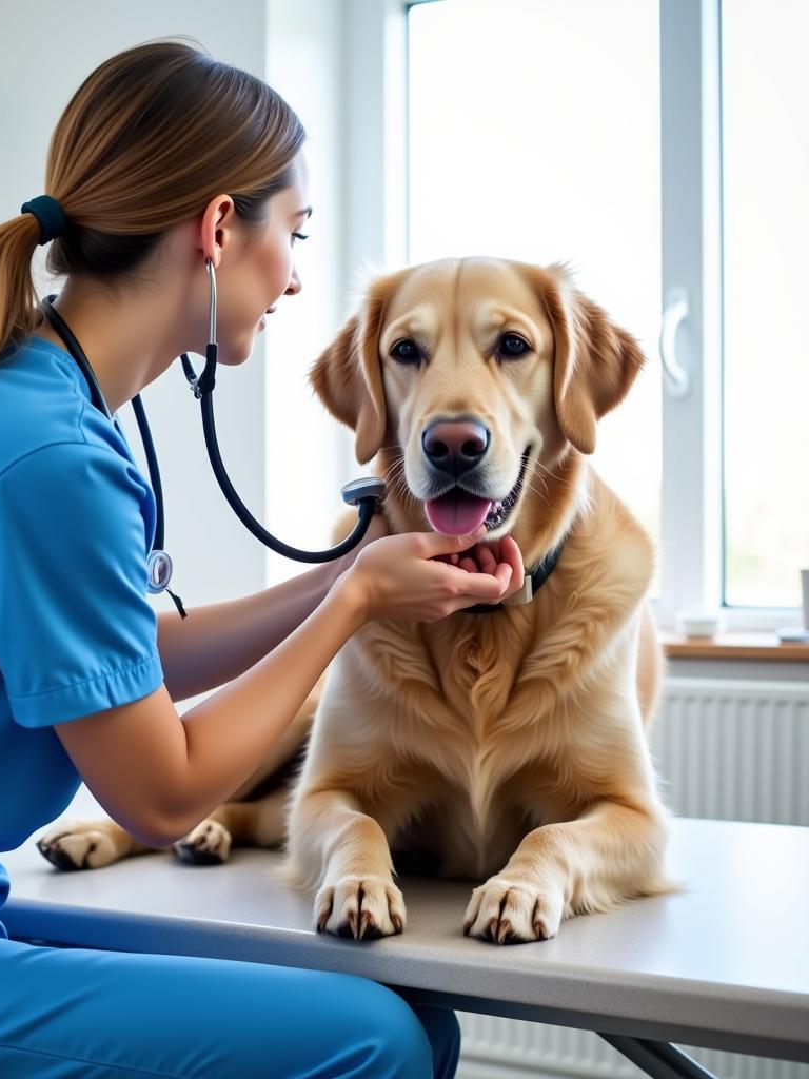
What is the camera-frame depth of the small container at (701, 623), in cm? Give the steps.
Edges: (679, 624), (719, 624)
Real size across the view ≈ 7.9 cm
Size in the image = 719 - 679 = 40 px
Focal length ≈ 1230 px
Depth = focal length × real size / size in the image = 1230 × 7.9 / 40 = 242.9 cm
